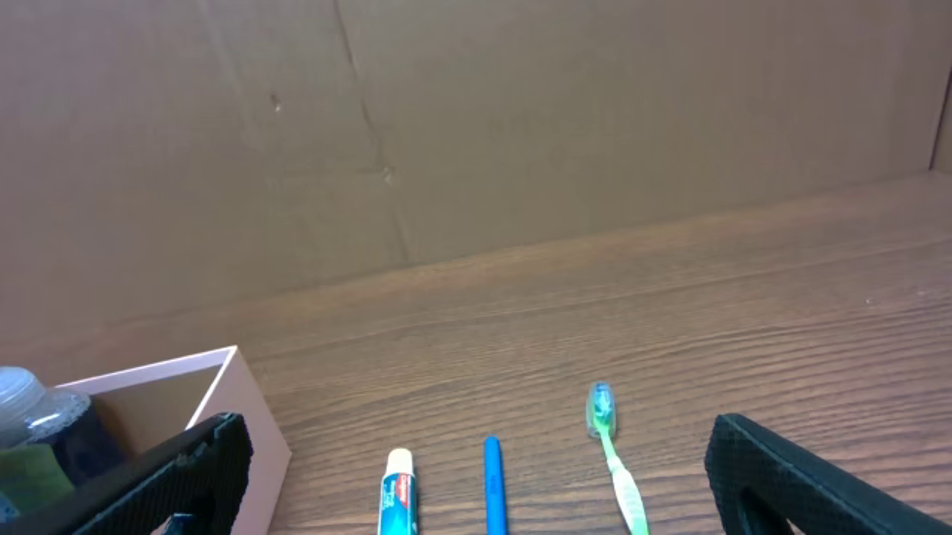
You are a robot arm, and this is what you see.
Operator: Lateral offset, tool tip to the blue stick?
Robot: right: 1.5 cm
Operator: I need to know whether the toothpaste tube is less than 9.9 cm from the hand's fingertips. Yes or no?
Robot: no
Operator: Okay so which is closer to the fingers, the green toothbrush or the bottle seen at <48, 416>?
Robot: the green toothbrush
Operator: What is the depth value of the blue stick?
Robot: 28.9 cm
Operator: Along the gripper frame's vertical axis, how far is the blue stick from where the gripper points?
Robot: down: 17.1 cm
